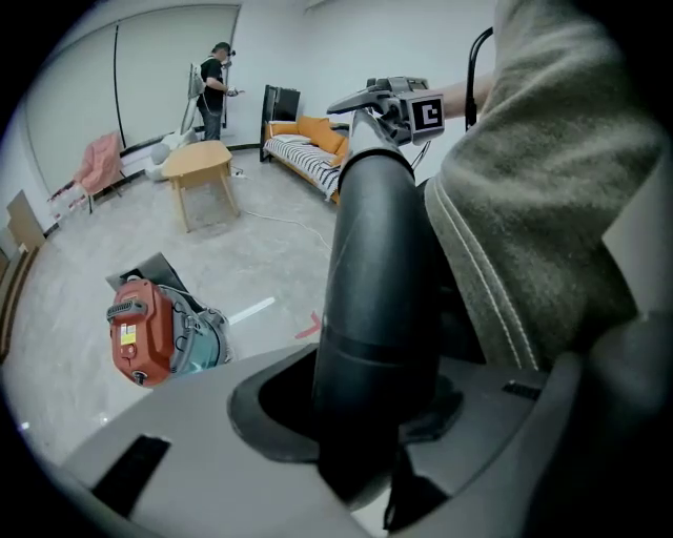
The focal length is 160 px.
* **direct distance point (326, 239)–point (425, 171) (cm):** 106.8
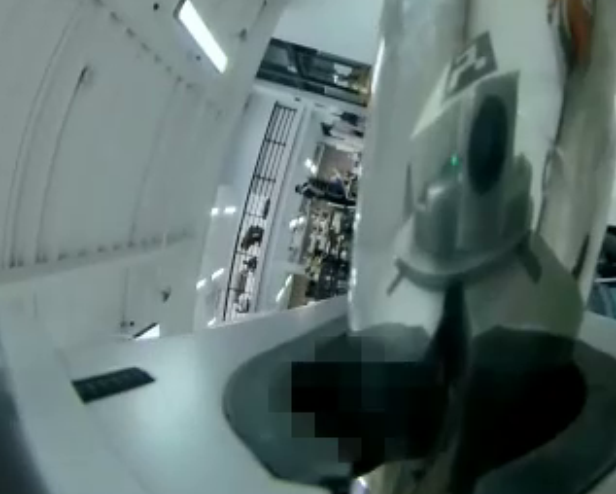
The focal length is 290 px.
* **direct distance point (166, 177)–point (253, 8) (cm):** 261.3
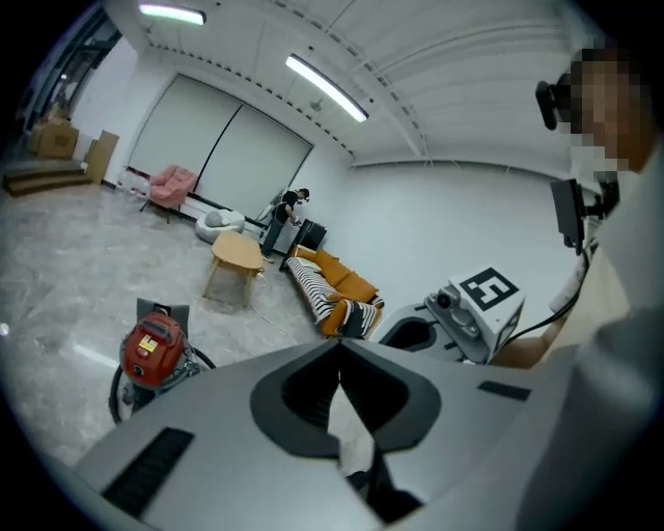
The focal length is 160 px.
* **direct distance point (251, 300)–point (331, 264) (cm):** 129.3
